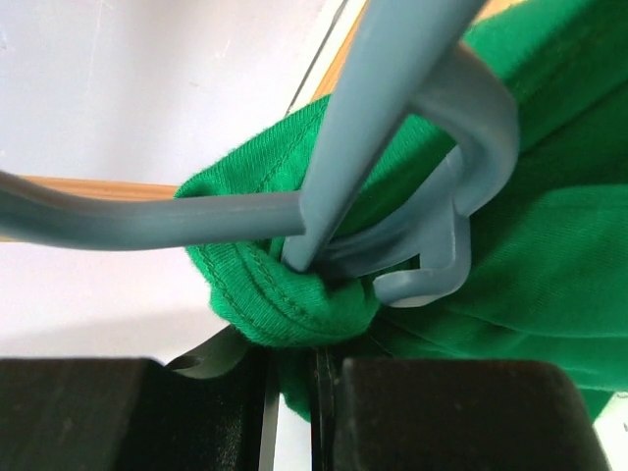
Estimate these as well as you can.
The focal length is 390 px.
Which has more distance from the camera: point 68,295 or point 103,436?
Point 68,295.

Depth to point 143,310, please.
About 18.9 inches.

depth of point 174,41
About 17.3 inches.

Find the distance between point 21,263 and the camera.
About 17.7 inches.

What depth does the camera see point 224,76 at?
About 19.6 inches.

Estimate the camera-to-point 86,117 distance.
About 18.3 inches.

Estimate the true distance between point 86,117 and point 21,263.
About 7.5 inches.

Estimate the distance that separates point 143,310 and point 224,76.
About 12.5 inches.

